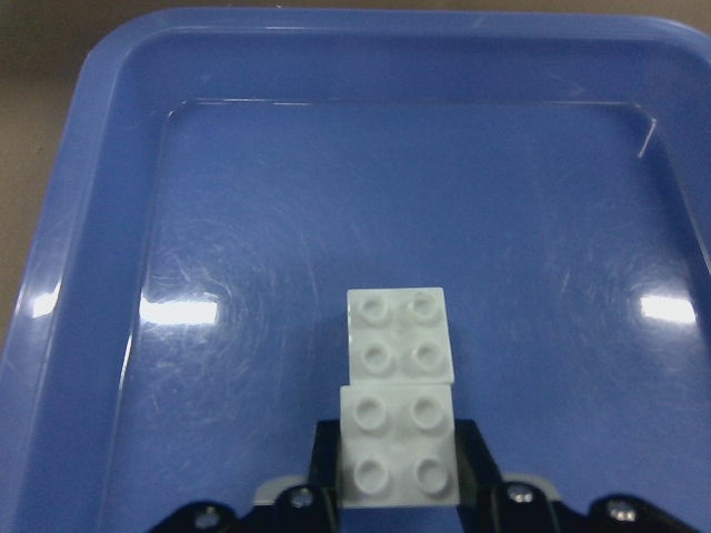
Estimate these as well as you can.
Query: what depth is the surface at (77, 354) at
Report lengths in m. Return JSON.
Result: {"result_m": 0.163}
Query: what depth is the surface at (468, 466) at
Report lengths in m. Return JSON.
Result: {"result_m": 0.130}
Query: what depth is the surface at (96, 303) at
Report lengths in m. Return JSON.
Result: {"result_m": 0.174}
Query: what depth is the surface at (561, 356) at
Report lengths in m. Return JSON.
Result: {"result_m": 0.183}
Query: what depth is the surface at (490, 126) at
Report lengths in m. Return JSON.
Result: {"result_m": 0.229}
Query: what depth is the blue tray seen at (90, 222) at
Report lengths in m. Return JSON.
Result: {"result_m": 0.177}
